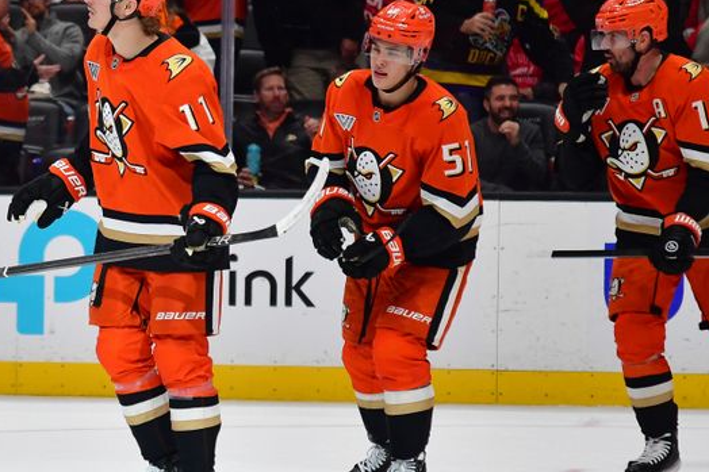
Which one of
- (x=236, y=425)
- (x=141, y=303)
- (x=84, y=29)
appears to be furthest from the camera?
(x=84, y=29)

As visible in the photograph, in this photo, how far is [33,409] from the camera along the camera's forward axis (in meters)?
13.3

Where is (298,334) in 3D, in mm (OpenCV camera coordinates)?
(-233, 411, 13894)

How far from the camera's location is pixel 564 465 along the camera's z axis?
1091 cm

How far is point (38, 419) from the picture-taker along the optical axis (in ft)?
41.7

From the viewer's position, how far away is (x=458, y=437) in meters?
12.1

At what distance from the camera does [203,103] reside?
808cm

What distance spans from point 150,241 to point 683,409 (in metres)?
5.79

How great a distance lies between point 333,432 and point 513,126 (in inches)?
87.0

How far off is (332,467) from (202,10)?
403 centimetres

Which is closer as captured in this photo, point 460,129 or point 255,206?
point 460,129

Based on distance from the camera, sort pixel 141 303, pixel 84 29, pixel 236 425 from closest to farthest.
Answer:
pixel 141 303 → pixel 236 425 → pixel 84 29

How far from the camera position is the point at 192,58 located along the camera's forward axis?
8236 mm

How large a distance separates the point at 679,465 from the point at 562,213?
3.58 meters

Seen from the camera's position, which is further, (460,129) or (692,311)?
(692,311)

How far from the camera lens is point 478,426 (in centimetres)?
1265

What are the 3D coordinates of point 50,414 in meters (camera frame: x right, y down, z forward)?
(-1.18, 0.70, 13.02)

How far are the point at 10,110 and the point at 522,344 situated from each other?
247cm

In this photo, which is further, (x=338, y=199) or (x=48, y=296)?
(x=48, y=296)

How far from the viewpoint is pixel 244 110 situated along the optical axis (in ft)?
46.4

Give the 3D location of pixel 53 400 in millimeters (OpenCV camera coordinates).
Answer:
(-1245, 683, 13830)

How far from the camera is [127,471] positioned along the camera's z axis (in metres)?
10.4

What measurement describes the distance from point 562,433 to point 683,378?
1.45 metres
